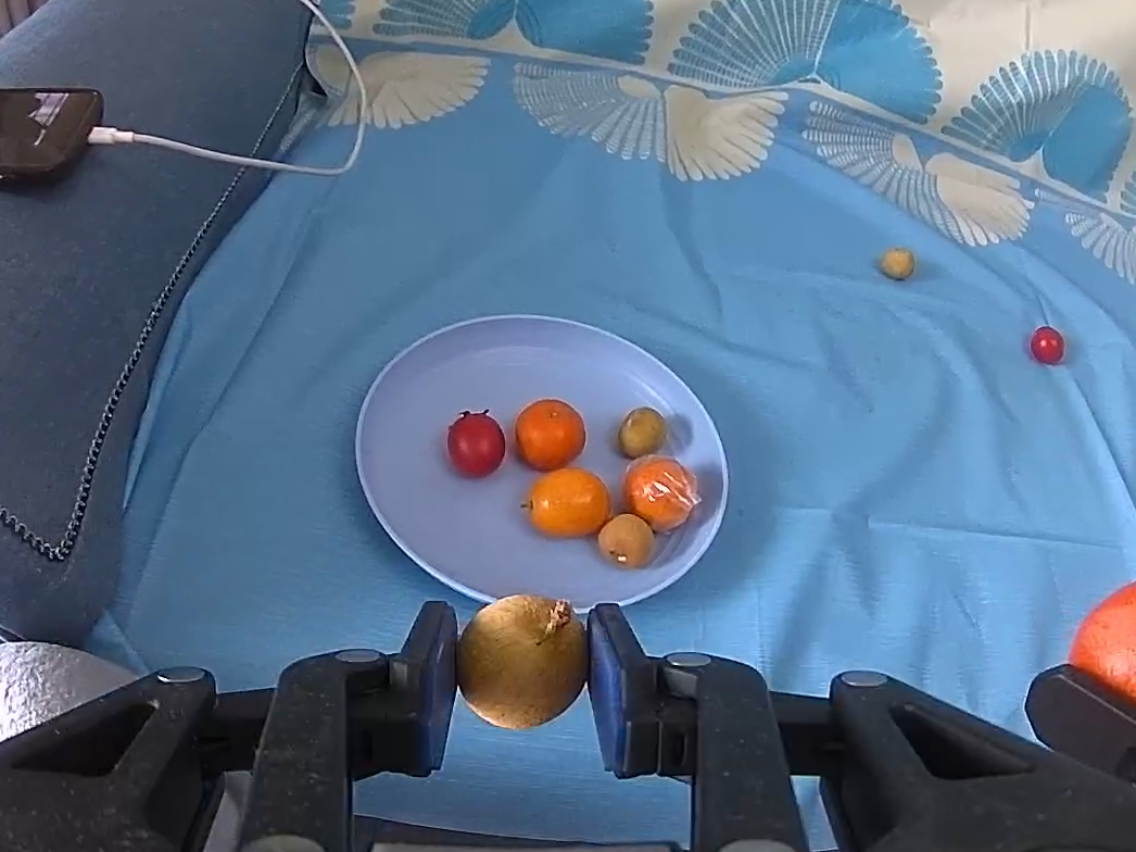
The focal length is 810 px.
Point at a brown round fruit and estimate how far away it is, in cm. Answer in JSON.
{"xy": [522, 663], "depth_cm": 12.9}
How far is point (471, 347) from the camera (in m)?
0.471
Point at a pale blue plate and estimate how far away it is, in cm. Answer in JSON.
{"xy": [430, 364], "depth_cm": 45.6}
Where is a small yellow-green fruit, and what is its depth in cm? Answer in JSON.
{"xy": [897, 263], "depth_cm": 58.3}
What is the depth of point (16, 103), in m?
0.336
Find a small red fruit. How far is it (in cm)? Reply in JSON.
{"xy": [1046, 345], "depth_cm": 55.3}
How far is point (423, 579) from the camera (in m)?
0.385
